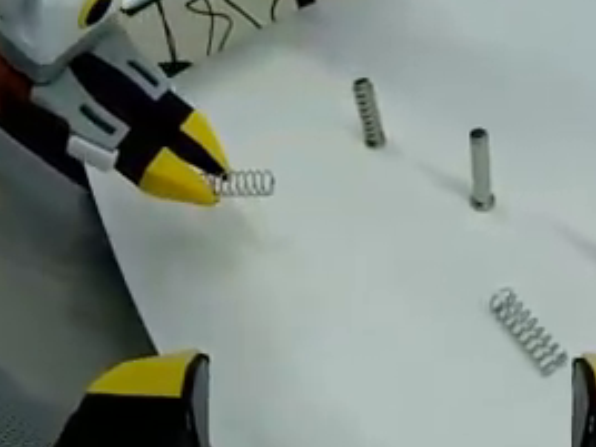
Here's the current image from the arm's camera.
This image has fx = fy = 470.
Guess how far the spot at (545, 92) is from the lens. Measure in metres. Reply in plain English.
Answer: Seen from the camera, the spot at (545, 92) lies at a depth of 0.350 metres.
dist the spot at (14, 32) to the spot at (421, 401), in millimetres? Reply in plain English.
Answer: The real-world distance between the spot at (14, 32) and the spot at (421, 401) is approximately 286 millimetres.
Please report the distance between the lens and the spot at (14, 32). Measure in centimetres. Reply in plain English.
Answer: Relative to the camera, the spot at (14, 32) sits at a depth of 20.7 centimetres.
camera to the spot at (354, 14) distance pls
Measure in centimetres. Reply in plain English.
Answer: The spot at (354, 14) is at a depth of 56.9 centimetres.
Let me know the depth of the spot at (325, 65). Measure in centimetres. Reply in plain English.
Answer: Along the camera's viewing axis, the spot at (325, 65) is 48.7 centimetres out.
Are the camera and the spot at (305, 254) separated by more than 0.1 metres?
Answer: yes
